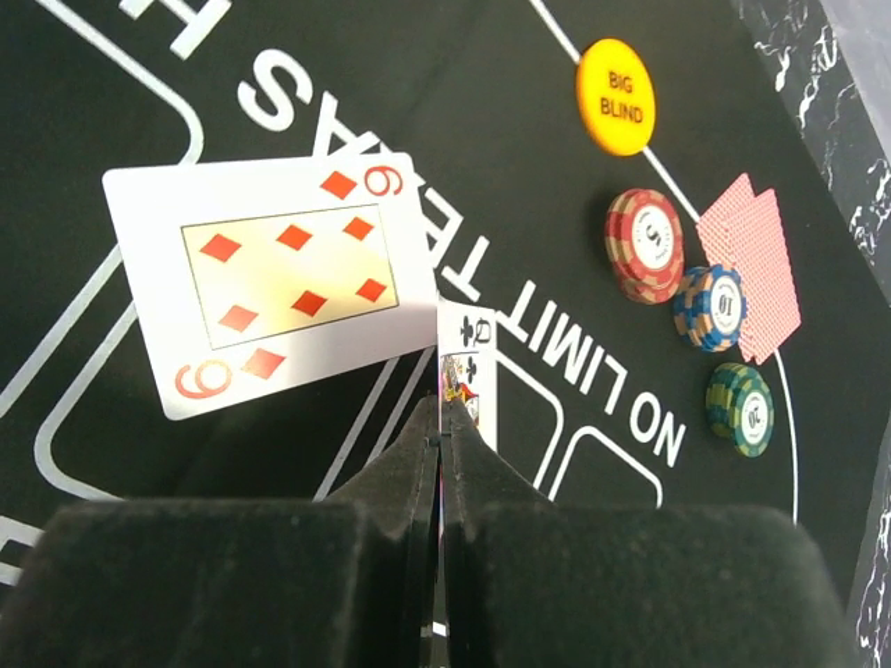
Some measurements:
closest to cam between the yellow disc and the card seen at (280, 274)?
The card
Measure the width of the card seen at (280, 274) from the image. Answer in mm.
About 87mm
